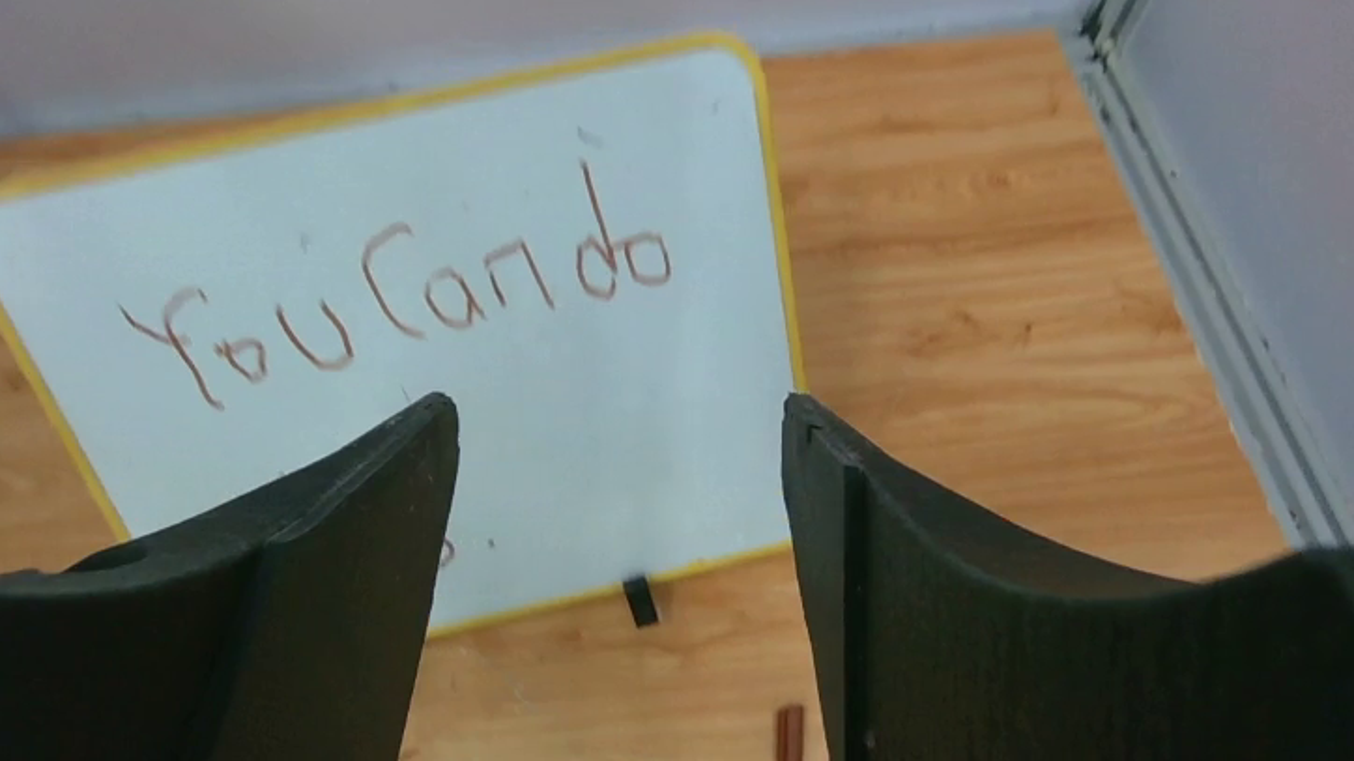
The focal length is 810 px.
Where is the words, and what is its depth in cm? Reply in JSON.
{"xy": [410, 301], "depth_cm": 36.5}
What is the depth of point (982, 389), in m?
0.51
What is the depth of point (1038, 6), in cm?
68.0
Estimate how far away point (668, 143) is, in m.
0.35
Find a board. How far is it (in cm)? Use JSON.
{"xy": [335, 180], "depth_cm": 34.2}
